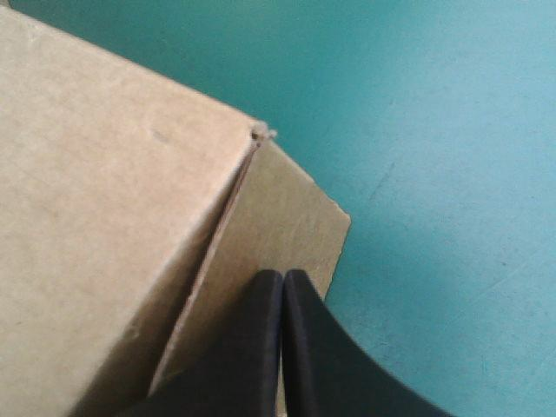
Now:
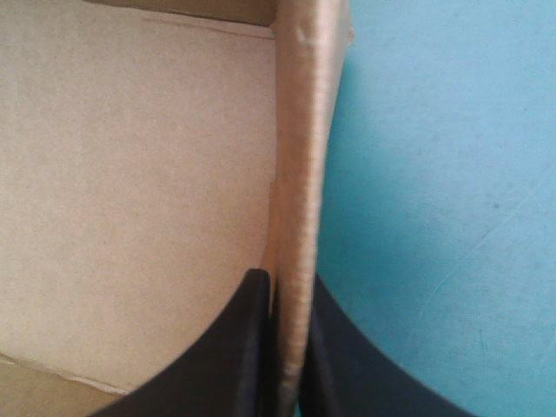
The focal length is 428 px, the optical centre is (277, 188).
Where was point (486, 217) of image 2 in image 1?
[496, 271]
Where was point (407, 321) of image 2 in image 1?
[427, 341]
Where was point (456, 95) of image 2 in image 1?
[482, 179]
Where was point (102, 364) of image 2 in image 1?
hidden
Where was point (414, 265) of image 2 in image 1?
[437, 299]
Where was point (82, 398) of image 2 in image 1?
hidden
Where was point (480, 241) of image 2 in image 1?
[489, 288]
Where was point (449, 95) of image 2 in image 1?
[477, 178]
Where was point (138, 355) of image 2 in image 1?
hidden
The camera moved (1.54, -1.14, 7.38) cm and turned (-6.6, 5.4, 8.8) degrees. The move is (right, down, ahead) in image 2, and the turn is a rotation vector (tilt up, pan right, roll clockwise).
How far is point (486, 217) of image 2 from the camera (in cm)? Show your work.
Match in image 1: (496, 271)
Lens distortion: small
Without the rotation = (496, 271) rotated by (6.6, -5.4, -8.8) degrees = (451, 189)
Parallax in x = 451 - 486 = -35 px
Pixels from centre = 451 - 277 = 174 px
Depth = (focal length * move right - pixels from centre * move ahead) / parallax = (428 * 1.54 - 174 * 7.38) / (-35) = (659.12 - 1284.12) / (-35) = -625 / (-35) = 17.9 cm
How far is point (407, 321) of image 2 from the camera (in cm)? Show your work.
Match in image 1: (427, 341)
Lens distortion: small
Without the rotation = (427, 341) rotated by (6.6, -5.4, -8.8) degrees = (396, 264)
Parallax in y = 264 - 321 = -57 px
Pixels from centre = 264 - 188 = 76 px
Depth = (focal length * move down - pixels from centre * move ahead) / parallax = (428 * (-1.14) - 76 * 7.38) / (-57) = (-487.92 - 560.88) / (-57) = -1048.8 / (-57) = 18.4 cm
